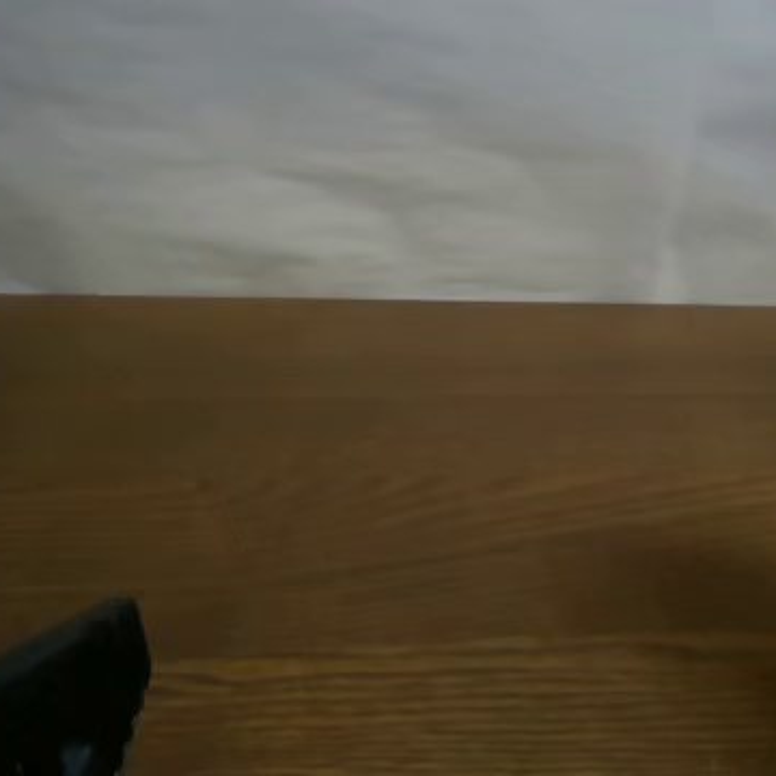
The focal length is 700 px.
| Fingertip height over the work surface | 17.0cm |
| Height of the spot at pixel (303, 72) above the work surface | 18.4cm |
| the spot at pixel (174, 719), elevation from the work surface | 0.0cm |
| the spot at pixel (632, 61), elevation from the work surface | 20.5cm |
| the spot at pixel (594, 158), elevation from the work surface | 12.9cm |
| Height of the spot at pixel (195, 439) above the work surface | 0.0cm |
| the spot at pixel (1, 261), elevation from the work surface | 3.0cm |
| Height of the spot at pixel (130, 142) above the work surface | 12.8cm |
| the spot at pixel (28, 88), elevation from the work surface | 16.4cm |
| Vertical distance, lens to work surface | 24.9cm |
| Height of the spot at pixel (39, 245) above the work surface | 4.4cm |
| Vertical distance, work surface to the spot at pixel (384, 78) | 18.3cm |
